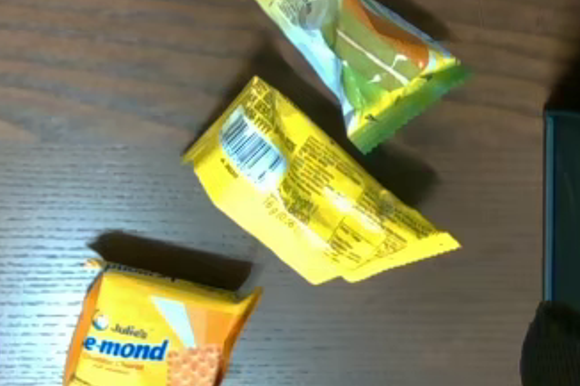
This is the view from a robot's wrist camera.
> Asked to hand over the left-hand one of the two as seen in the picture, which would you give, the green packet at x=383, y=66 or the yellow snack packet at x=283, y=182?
The yellow snack packet
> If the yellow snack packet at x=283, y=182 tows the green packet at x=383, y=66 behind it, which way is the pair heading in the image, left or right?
Left
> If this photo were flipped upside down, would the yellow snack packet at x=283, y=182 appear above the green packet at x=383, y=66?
Yes
